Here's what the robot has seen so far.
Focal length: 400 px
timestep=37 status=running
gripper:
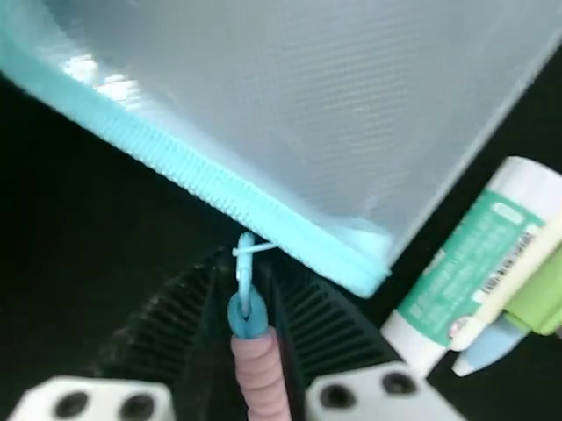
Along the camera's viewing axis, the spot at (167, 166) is eleven centimetres out.
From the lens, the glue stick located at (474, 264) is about twelve centimetres away.
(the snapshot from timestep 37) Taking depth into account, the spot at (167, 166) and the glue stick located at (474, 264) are ten centimetres apart.
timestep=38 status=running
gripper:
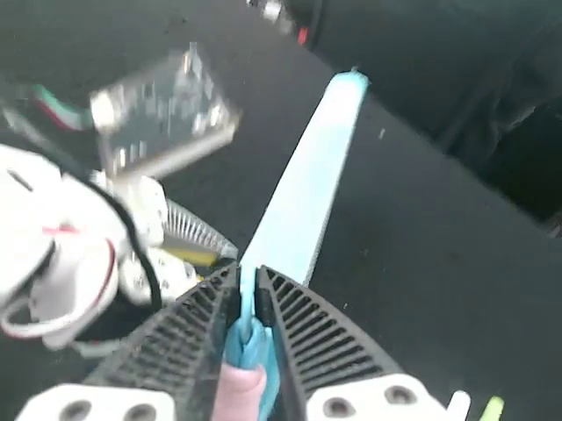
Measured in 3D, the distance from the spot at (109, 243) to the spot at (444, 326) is twenty-six centimetres.
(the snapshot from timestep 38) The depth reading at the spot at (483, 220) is forty centimetres.
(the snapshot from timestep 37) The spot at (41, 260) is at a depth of thirteen centimetres.
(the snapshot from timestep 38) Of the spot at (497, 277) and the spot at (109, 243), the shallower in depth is the spot at (109, 243).
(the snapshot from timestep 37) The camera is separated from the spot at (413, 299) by thirteen centimetres.
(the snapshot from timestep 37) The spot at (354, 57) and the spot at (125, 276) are ten centimetres apart.
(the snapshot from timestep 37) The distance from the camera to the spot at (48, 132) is twelve centimetres.
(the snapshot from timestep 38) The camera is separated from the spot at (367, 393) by seven centimetres.
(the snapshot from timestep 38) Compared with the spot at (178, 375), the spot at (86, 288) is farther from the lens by six centimetres.
